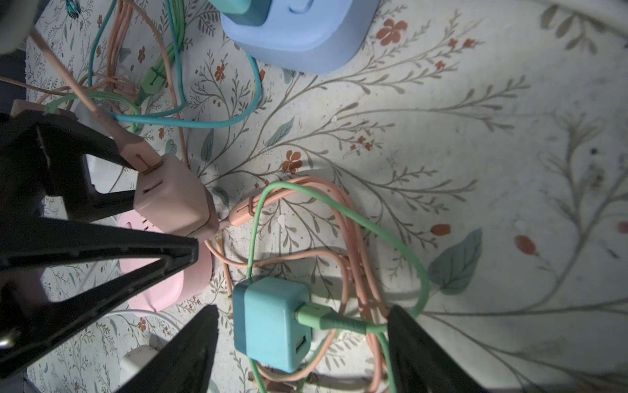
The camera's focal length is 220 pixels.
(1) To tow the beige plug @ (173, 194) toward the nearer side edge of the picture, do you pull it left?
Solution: yes
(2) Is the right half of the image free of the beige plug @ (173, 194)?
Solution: yes
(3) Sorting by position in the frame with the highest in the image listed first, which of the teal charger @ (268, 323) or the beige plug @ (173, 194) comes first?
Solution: the beige plug
